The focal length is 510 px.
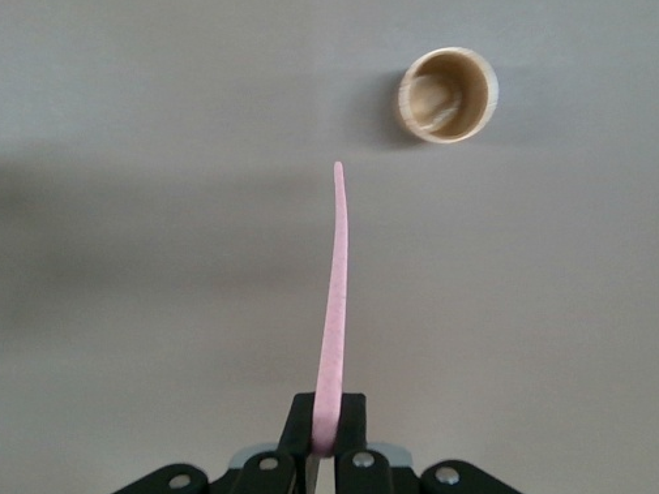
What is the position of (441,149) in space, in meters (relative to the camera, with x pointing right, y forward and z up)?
(0.127, 0.564, 0.111)

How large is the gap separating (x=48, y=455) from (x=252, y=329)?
13.30 inches

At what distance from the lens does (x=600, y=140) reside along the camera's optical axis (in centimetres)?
54.7

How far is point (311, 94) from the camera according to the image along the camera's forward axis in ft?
1.835

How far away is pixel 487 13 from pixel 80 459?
75.4cm

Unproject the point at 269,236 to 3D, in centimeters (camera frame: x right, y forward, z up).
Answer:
(-7.0, 60.3, 1.3)

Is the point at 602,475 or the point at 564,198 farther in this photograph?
the point at 602,475

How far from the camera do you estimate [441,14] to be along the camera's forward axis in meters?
0.528

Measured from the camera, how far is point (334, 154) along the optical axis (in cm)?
57.4

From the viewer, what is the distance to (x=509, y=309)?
0.605m

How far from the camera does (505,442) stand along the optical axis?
650 mm

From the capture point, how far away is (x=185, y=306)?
63.3cm

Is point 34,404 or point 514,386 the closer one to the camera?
point 514,386

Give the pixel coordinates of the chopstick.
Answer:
(332, 301)

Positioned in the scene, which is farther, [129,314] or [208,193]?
[129,314]

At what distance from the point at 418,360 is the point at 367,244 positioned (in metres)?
0.163

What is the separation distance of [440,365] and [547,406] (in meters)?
0.151

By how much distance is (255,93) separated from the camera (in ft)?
1.849
